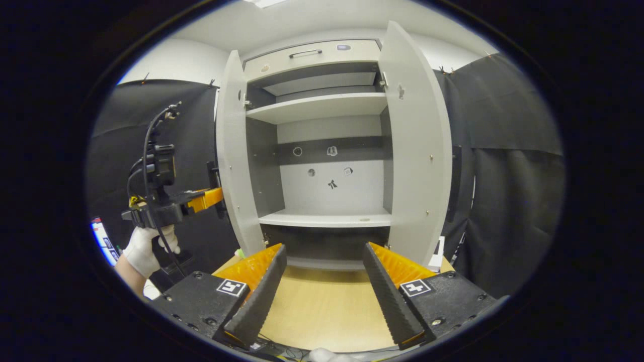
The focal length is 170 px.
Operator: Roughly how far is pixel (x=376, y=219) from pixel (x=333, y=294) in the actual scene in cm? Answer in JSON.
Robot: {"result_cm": 41.3}
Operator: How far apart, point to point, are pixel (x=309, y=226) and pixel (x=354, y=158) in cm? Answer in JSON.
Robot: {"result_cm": 39.4}
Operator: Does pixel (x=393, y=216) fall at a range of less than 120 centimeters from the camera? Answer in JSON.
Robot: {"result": true}
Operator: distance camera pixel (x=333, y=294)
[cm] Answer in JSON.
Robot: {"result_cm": 53.7}
